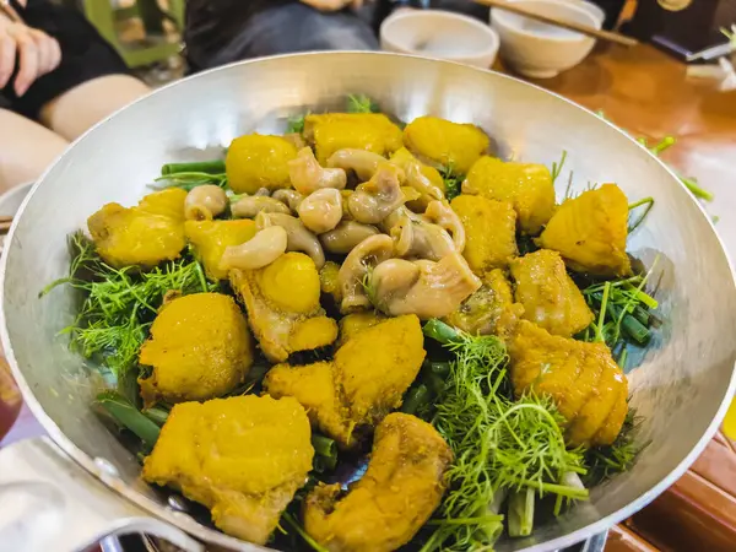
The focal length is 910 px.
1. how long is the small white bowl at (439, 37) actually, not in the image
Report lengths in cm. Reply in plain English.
That's around 11 cm.
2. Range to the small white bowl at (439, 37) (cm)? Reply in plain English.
86 cm, roughly.
